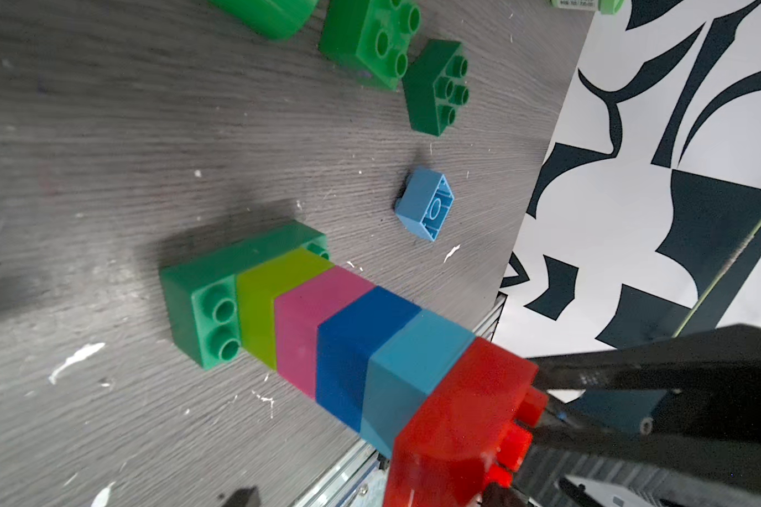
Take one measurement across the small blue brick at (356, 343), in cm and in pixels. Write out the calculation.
Actual size ≈ 4.0 cm
Edges: (324, 408), (384, 289)
Size in the image = sqrt((384 - 324)^2 + (408 - 289)^2) = 133 px
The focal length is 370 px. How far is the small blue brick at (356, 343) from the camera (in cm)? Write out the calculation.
Distance from the camera = focal length * actual size / size in the image = 370 * 4.0 / 133 = 11.1 cm
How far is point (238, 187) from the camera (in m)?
0.137
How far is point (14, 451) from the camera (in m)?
0.108
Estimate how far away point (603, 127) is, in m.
0.556
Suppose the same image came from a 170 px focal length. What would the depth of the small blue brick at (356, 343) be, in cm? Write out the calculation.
Distance from the camera = focal length * actual size / size in the image = 170 * 4.0 / 133 = 5.1 cm
